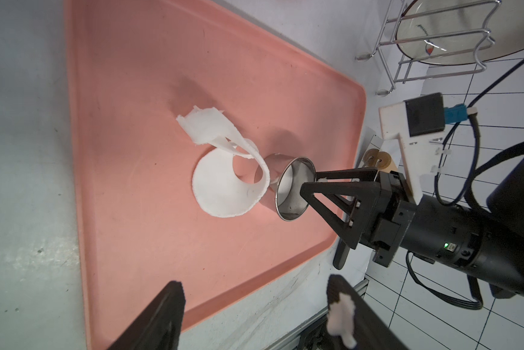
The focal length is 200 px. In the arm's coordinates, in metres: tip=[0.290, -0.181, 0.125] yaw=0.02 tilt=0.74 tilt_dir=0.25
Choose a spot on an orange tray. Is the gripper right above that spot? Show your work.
Orange tray: pixel (162, 53)
Where the gripper would land: (159, 205)
Gap right in the picture: about 0.016 m
Gap up in the picture: about 0.109 m
Picture right, in the arm's axes = (cos(yaw), sin(yaw)) = (cos(0.02), sin(0.02)) = (1.000, 0.020)
Picture up, in the arm's axes = (-sin(yaw), cos(yaw)) = (-0.020, 1.000)
Move = gap right * picture right + gap up * picture up = 0.016 * (1.000, 0.020) + 0.109 * (-0.020, 1.000) = (0.014, 0.109) m
Goal = tip + move = (0.290, -0.181) + (0.014, 0.109) = (0.304, -0.072) m
Length of the move = sqrt(0.014^2 + 0.109^2) = 0.110 m
Lined up (within 0.02 m)? 0.110 >= 0.02, so no
